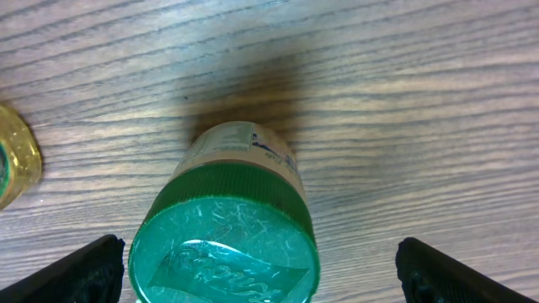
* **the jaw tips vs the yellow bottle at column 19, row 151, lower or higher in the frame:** lower
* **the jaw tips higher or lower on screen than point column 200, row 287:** higher
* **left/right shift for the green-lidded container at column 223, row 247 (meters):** left by 0.013
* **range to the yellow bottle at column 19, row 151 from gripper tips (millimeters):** 151
